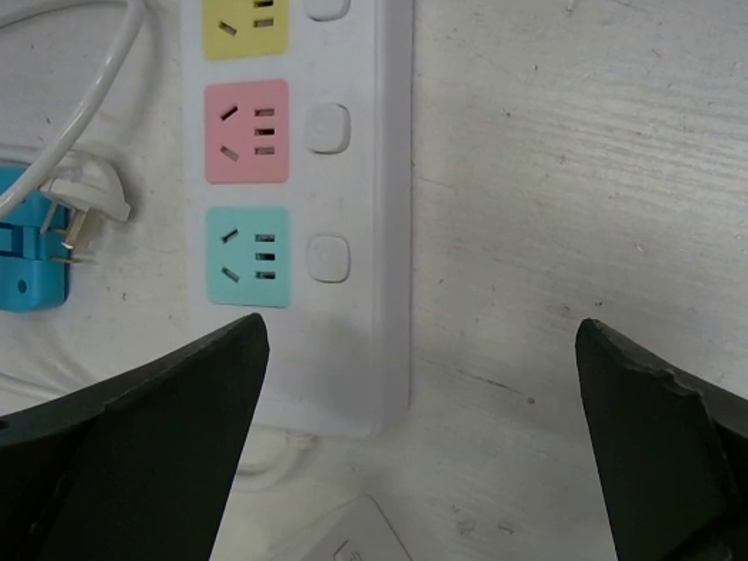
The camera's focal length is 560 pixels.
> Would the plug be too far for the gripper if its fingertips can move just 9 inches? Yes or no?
no
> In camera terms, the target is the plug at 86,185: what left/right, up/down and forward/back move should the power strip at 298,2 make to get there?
3.7 inches left, then 2.1 inches down, then 1.6 inches forward
